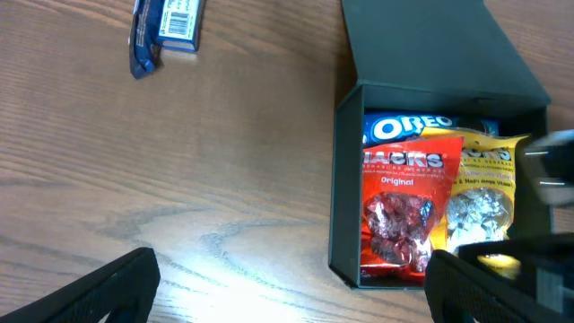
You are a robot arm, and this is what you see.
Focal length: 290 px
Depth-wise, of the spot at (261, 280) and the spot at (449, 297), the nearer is the spot at (449, 297).
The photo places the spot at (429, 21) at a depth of 32.6 cm.
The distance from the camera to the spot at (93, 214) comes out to 29.7 cm.
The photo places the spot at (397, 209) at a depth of 27.4 cm.
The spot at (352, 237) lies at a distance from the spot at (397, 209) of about 5.4 cm.
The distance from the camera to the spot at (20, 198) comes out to 29.1 cm.
